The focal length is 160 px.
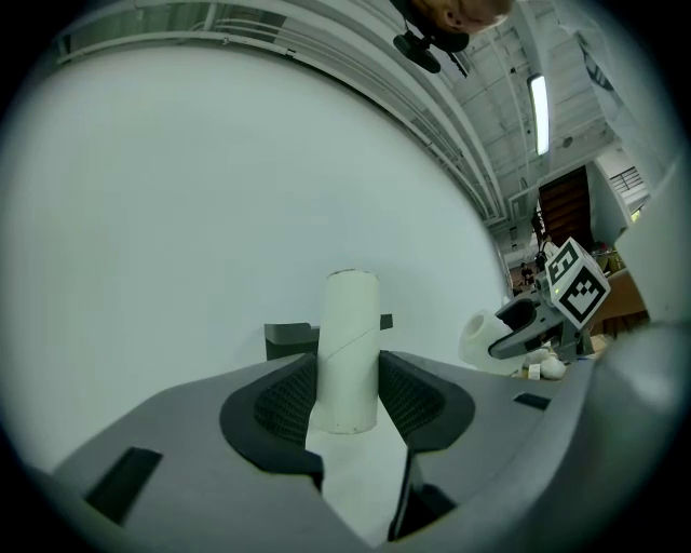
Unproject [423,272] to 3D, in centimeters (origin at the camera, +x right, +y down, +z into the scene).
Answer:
(25.8, -0.6, 51.8)

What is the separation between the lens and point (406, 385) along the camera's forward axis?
79 millimetres

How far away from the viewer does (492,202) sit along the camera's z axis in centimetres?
219.7

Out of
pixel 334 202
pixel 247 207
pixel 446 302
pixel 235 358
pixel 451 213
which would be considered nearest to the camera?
pixel 235 358

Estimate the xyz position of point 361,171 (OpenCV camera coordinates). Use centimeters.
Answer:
(4.8, -34.5, 48.8)

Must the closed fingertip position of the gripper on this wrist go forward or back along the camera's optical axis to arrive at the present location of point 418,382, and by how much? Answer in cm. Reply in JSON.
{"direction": "back", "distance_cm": 4.0}

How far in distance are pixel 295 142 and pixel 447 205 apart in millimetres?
1120

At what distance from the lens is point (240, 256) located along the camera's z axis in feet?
0.746

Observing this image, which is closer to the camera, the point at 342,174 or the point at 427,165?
the point at 342,174

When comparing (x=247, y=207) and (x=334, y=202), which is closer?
(x=247, y=207)

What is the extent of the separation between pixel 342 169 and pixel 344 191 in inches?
3.84

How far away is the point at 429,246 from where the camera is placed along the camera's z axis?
0.605 metres

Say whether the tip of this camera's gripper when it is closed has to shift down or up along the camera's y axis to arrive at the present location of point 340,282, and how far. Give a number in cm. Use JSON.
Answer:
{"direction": "up", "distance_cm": 4.8}

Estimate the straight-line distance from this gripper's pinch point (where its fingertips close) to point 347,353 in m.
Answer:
0.010

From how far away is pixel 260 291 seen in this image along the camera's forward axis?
0.762 feet

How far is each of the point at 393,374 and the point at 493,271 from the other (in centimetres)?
258.2

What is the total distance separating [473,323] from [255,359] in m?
0.350

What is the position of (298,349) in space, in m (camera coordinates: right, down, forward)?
(-0.073, 0.113, 0.228)

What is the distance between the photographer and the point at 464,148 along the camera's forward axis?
48.95 inches

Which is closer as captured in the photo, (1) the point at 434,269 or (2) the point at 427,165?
(1) the point at 434,269

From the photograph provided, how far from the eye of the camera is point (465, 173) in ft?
5.617

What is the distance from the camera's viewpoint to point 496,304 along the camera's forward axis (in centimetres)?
135.3

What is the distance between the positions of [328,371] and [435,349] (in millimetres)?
482

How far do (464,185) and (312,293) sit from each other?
274.7cm

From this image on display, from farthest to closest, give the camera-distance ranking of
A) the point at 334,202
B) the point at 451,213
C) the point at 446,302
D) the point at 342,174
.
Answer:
the point at 451,213 > the point at 446,302 > the point at 342,174 > the point at 334,202

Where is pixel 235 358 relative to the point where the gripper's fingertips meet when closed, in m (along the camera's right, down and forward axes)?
(-0.162, 0.063, 0.076)

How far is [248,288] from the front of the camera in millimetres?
223
